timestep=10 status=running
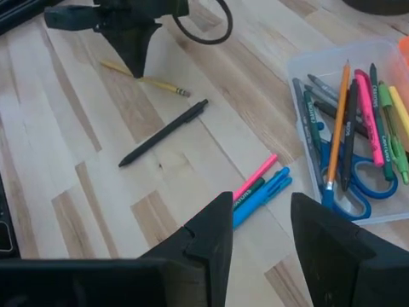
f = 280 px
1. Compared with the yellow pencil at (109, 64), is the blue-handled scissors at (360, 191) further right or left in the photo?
Right
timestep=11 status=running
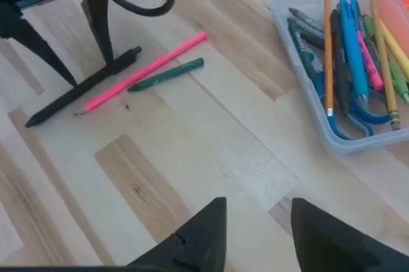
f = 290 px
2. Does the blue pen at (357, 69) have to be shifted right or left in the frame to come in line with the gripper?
Left
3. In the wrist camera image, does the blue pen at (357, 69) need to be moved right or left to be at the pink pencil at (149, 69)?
Left
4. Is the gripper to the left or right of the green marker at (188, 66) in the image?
Right
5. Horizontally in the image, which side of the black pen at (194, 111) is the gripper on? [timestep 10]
Right
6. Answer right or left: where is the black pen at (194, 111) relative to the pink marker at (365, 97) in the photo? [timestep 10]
Left
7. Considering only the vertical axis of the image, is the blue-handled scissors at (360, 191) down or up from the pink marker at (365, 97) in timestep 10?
Down
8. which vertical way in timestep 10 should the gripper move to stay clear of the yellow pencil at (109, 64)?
Down
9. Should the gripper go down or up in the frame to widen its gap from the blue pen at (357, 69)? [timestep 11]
Down
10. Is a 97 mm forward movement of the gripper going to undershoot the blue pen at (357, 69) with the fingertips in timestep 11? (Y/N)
Y
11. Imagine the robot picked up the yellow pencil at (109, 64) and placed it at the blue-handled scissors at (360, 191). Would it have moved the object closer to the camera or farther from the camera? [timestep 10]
Closer
